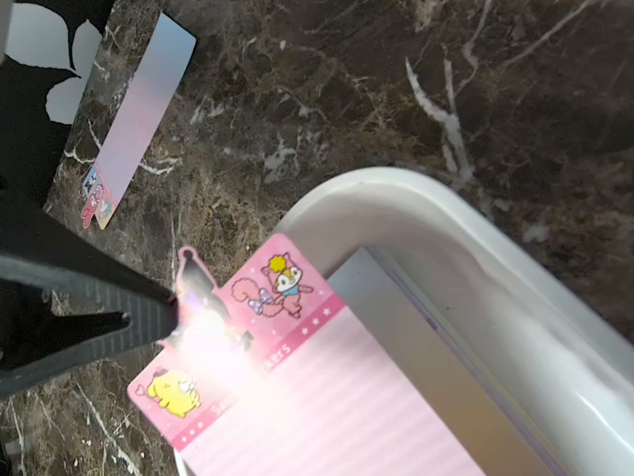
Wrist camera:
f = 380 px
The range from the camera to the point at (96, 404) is 335 millimetres.
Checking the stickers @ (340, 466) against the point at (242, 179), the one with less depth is the stickers @ (340, 466).
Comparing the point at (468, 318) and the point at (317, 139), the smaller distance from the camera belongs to the point at (468, 318).
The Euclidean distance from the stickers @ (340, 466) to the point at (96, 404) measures 306 millimetres.
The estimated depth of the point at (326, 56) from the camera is 270 millimetres.
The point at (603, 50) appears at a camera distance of 185 millimetres.
